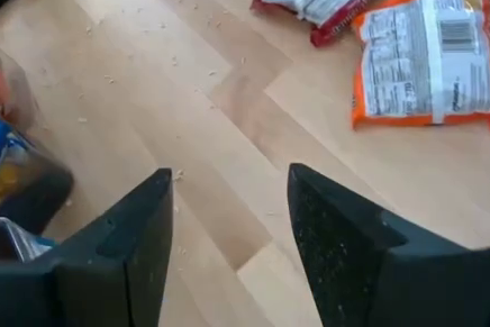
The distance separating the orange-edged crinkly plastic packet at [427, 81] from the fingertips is 26.9 centimeters.
